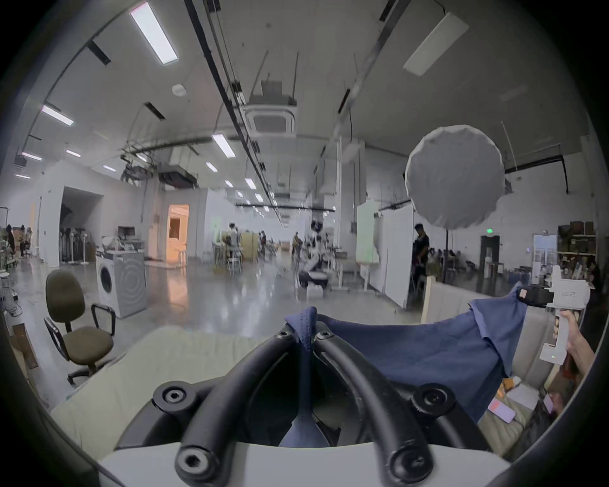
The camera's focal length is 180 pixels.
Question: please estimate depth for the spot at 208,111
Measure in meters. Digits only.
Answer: 4.214

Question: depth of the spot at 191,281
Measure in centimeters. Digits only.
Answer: 386.5

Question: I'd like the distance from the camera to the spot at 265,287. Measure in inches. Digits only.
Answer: 164.6

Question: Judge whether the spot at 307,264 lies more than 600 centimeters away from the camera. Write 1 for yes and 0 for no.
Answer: 0

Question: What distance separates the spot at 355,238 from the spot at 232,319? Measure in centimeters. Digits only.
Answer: 491.4

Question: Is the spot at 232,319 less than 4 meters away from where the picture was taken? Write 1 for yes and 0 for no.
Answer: 1

